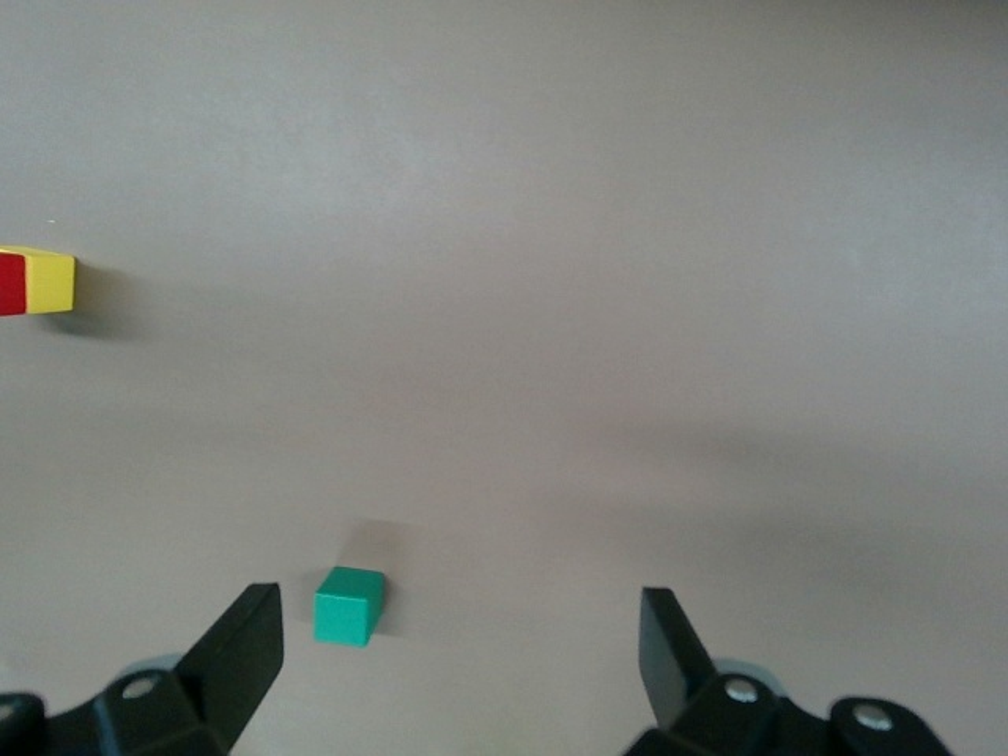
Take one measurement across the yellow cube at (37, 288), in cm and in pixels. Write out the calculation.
Physical span ≈ 5.4 cm
Endpoints: (37, 249), (37, 312)
Apparent span = 312 − 249 = 63 px
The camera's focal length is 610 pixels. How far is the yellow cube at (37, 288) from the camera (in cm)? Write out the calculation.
Distance = focal length × physical span / apparent span = 610 × 5.4 / 63 = 52.3 cm
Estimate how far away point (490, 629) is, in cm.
58.8
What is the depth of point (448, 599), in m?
0.584
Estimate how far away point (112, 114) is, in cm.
51.8
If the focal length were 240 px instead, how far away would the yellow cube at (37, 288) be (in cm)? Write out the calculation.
Distance = focal length × physical span / apparent span = 240 × 5.4 / 63 = 20.6 cm
